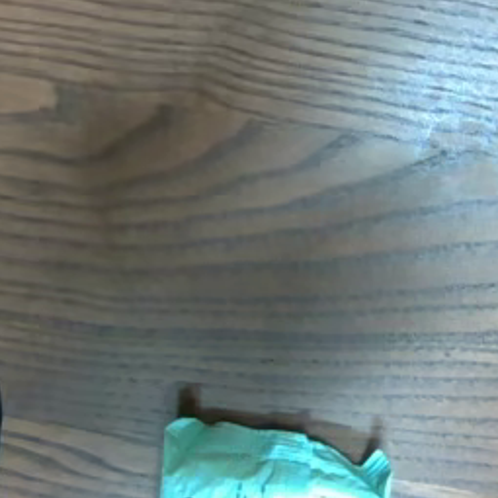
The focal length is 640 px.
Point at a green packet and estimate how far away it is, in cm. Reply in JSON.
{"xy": [247, 475], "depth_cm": 20.9}
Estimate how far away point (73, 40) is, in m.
0.213
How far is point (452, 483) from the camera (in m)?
0.226
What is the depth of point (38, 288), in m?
0.224
